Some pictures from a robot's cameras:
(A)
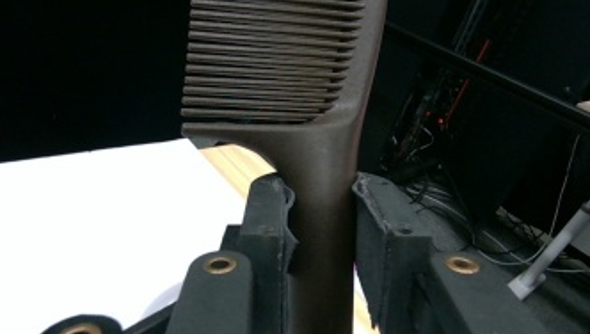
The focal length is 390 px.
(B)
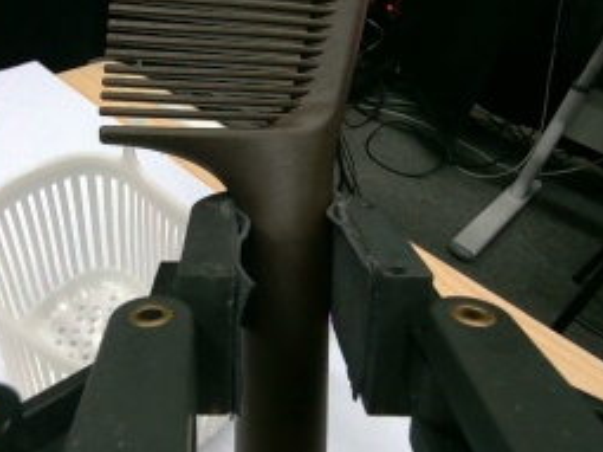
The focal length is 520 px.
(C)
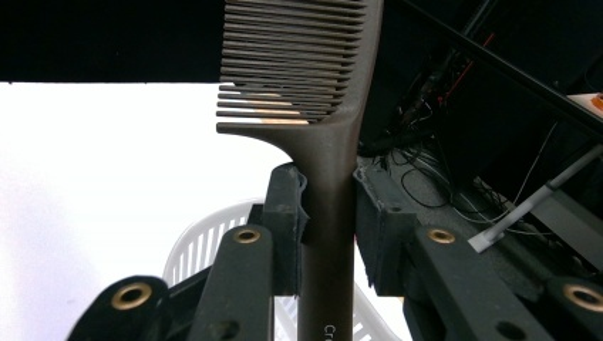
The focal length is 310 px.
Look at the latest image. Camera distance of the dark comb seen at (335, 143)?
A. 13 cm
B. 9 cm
B. 9 cm
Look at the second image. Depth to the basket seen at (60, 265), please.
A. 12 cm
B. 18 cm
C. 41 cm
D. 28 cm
D. 28 cm
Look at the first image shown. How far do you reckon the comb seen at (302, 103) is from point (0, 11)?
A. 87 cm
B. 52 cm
A. 87 cm
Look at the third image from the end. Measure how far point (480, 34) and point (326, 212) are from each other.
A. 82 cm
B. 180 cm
B. 180 cm
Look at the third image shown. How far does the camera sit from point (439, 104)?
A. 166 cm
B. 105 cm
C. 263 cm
A. 166 cm
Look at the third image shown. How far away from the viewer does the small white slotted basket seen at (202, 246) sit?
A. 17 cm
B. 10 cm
A. 17 cm
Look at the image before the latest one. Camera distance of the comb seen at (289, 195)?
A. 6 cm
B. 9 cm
B. 9 cm
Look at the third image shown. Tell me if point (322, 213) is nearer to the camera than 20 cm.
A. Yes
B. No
A. Yes
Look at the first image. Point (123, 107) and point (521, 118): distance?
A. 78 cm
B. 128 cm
B. 128 cm
